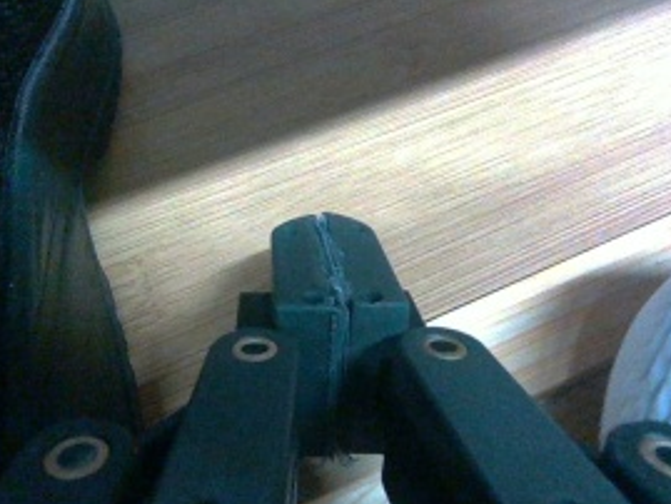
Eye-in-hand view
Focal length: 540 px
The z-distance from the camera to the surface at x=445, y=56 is 6.0 inches.
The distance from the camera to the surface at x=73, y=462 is 2.1 inches.
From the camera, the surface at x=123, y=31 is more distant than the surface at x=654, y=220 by 1.2 inches.
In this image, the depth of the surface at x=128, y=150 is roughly 5.1 inches.
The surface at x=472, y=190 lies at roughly 5.0 inches from the camera.
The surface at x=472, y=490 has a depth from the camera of 2.1 inches.
